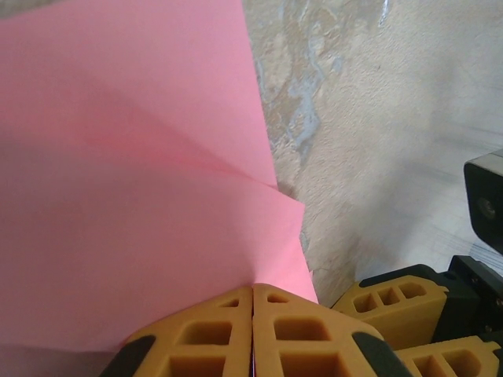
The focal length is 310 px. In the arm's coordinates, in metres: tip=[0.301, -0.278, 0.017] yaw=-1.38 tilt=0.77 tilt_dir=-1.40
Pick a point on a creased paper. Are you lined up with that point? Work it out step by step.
Creased paper: at (133, 180)
Going straight down, the gripper lands at: (248, 296)
Offset right in the image ≈ -0.028 m
Offset up in the image ≈ 0.048 m
Image right, in the arm's axes = (cos(yaw), sin(yaw)) = (cos(-1.38), sin(-1.38)) = (0.190, -0.982)
Image up, in the arm's axes = (-sin(yaw), cos(yaw)) = (0.982, 0.190)
Move = offset right × image right + offset up × image up = -0.028 × (0.190, -0.982) + 0.048 × (0.982, 0.190) = (0.042, 0.037) m
Target = tip + move = (0.301, -0.278) + (0.042, 0.037) = (0.343, -0.241) m
Distance to move = √(0.042² + 0.037²) = 0.056 m
Lined up (within 0.02 m)? 0.056 ≥ 0.02, so no
